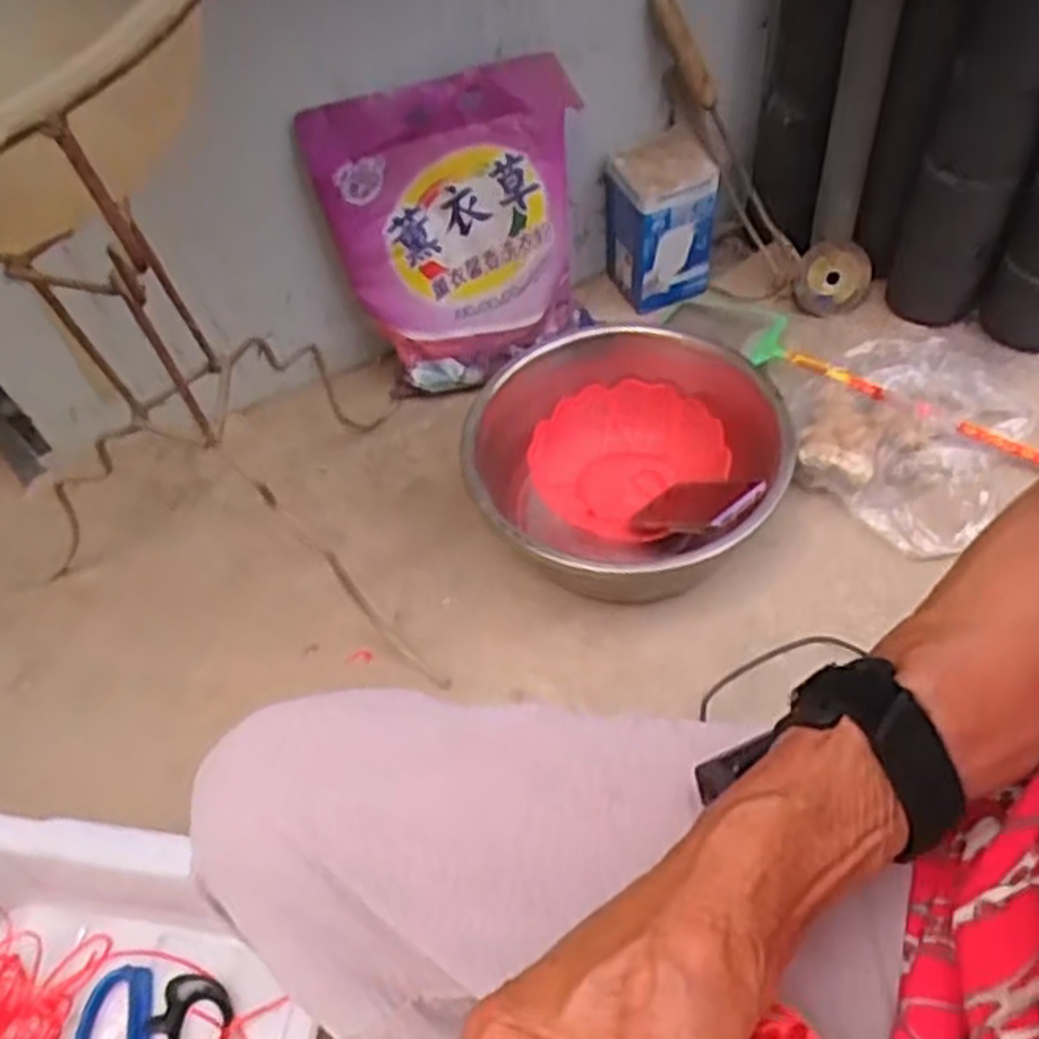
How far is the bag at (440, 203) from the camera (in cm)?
100.4
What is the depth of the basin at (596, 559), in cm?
93.5
